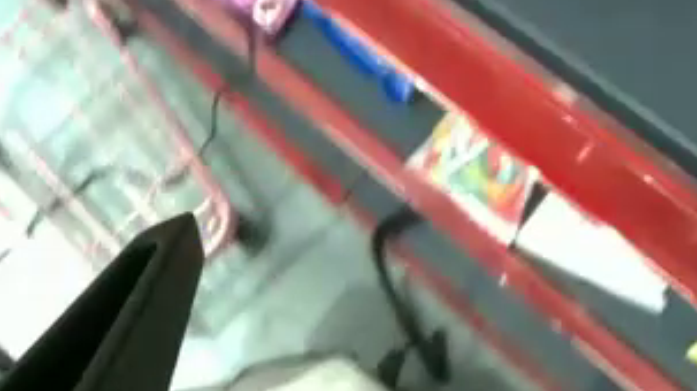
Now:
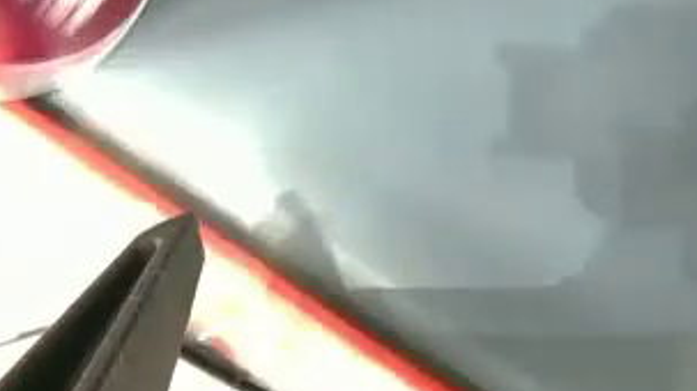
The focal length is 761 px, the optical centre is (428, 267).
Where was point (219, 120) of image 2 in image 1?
out of view
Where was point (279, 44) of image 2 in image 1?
out of view
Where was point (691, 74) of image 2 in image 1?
out of view
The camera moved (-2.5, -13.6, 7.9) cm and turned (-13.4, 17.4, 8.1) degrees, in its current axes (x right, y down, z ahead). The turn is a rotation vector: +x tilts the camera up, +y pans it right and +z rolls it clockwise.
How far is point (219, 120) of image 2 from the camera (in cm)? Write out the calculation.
Match in image 1: out of view, so can't triangulate
Depth by eye ≈ 16.1 cm
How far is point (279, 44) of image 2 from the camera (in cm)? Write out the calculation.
Match in image 1: out of view, so can't triangulate
Depth by eye ≈ 16.3 cm
